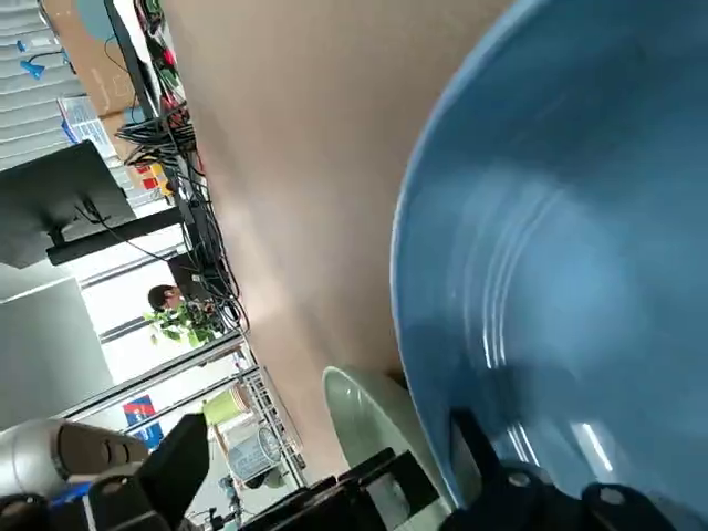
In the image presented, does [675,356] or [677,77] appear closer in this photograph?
[677,77]

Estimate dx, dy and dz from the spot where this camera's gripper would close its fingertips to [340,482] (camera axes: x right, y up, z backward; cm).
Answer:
(0.2, -4.2, -3.5)

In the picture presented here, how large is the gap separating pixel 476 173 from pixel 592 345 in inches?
2.13

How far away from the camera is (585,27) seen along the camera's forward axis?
6.7 centimetres

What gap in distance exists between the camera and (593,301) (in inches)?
4.05

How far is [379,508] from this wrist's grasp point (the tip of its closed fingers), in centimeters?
5.5

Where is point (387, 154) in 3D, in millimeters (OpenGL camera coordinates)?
(12, 41, -154)

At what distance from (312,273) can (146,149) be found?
45.5 cm

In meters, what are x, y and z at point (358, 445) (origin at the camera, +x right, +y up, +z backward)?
(0.002, -0.119, -0.284)

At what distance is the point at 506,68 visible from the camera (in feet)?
0.25

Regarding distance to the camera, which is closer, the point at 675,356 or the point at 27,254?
the point at 675,356

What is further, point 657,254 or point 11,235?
point 11,235

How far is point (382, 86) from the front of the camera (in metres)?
0.14

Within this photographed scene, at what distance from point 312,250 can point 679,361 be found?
222mm

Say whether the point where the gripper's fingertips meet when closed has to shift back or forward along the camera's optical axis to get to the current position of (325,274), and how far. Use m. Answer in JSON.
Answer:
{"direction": "forward", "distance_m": 0.128}

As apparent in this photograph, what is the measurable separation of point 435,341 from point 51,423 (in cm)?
18.4

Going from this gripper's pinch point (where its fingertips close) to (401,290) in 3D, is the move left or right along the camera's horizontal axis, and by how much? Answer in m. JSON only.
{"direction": "right", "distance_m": 0.022}

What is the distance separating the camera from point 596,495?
92mm

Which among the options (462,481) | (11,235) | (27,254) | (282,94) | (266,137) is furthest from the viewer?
(27,254)

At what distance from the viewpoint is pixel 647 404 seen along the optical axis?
0.10m

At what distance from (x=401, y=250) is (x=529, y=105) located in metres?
0.05

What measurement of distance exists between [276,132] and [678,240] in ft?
0.73

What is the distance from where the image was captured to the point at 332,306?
0.976 feet

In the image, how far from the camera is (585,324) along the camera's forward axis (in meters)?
0.11

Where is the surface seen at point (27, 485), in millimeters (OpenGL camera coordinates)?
(-141, -94, -184)

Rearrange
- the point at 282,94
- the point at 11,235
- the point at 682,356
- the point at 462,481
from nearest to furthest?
the point at 682,356
the point at 462,481
the point at 282,94
the point at 11,235

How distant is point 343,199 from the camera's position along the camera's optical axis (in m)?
0.21
